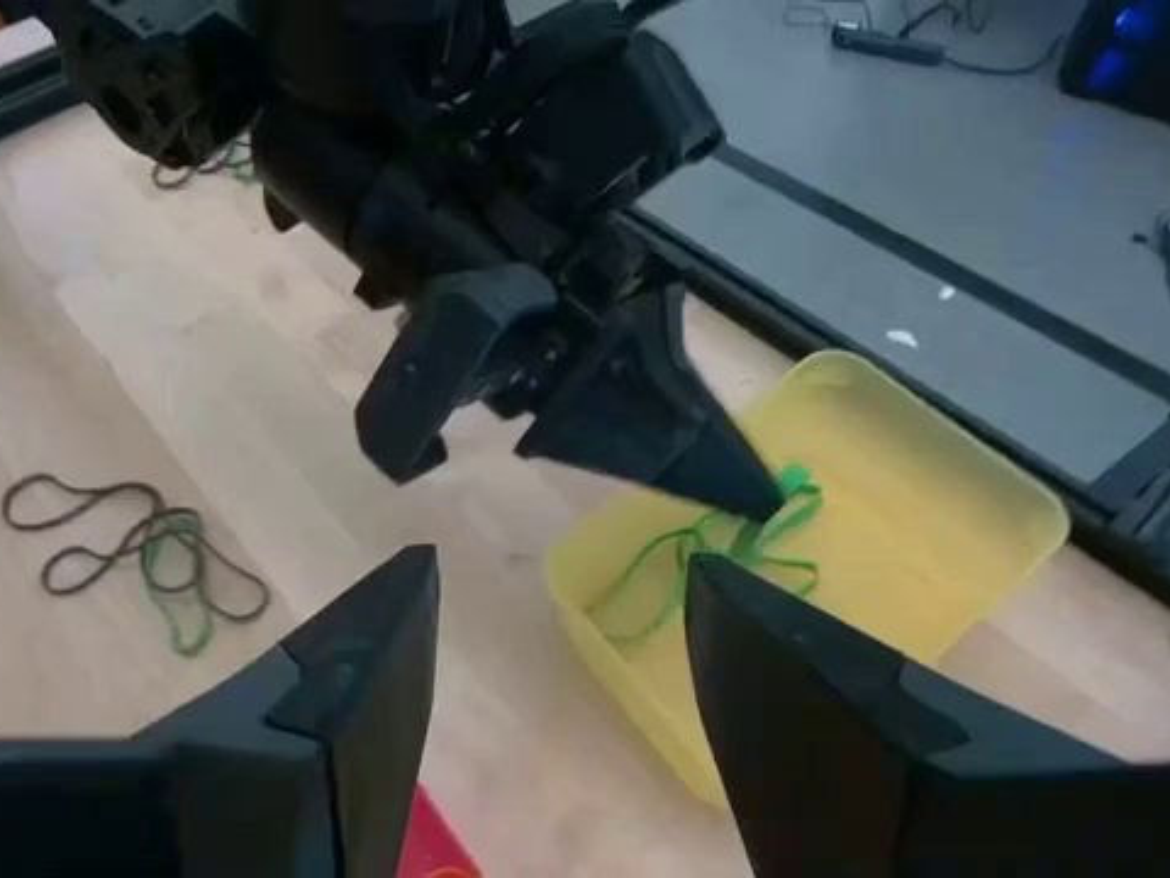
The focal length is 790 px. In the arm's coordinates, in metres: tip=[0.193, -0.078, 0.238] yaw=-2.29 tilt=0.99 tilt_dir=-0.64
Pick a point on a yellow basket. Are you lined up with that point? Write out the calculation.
Yellow basket: pixel (937, 528)
Going straight down, the gripper lands at: (597, 858)
Error right in the image ≈ 0.171 m
Error up in the image ≈ 0.138 m
Image right, in the arm's axes = (cos(yaw), sin(yaw)) = (cos(-2.29), sin(-2.29)) = (-0.659, -0.752)
Image up, in the arm's axes = (-sin(yaw), cos(yaw)) = (0.752, -0.659)
Move = error right × image right + error up × image up = 0.171 × (-0.659, -0.752) + 0.138 × (0.752, -0.659) = (-0.009, -0.220) m
New position = tip + move = (0.193, -0.078) + (-0.009, -0.220) = (0.184, -0.298) m
Length of the move = √((-0.009)² + (-0.220)²) = 0.220 m
Lined up (within 0.02 m)? 0.220 ≥ 0.02, so no
